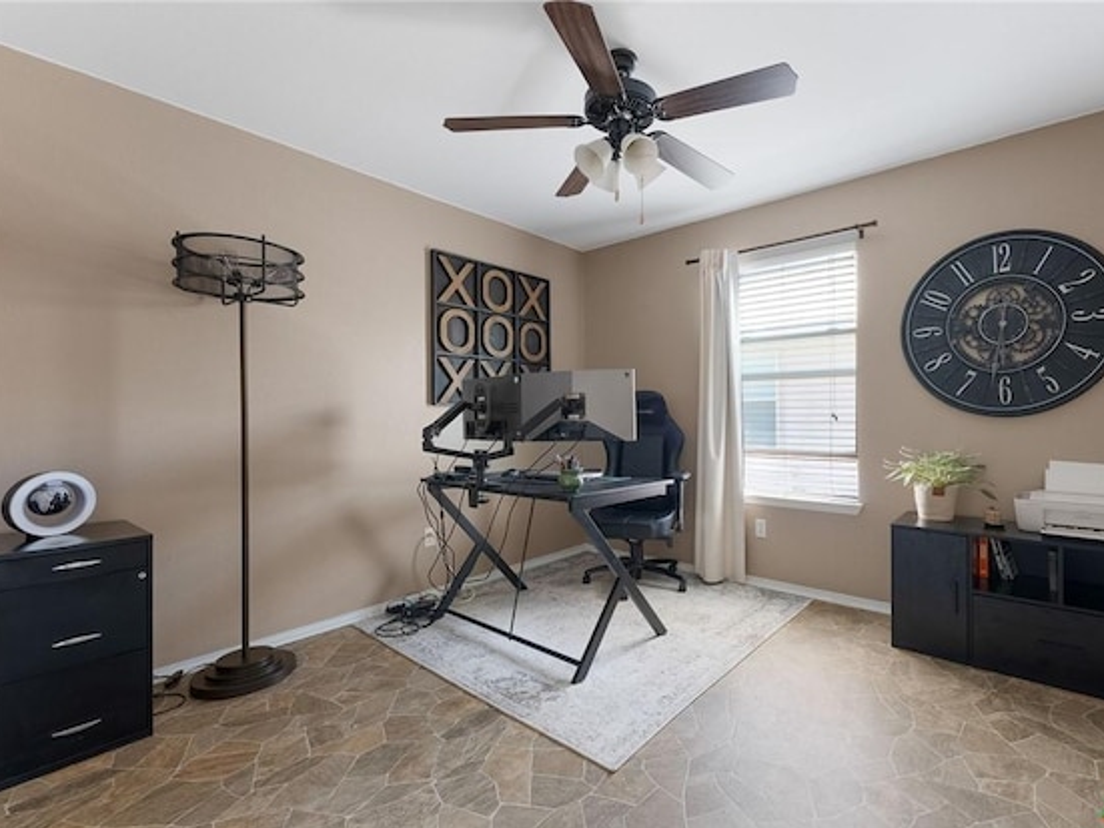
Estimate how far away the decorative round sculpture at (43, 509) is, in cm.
185.6
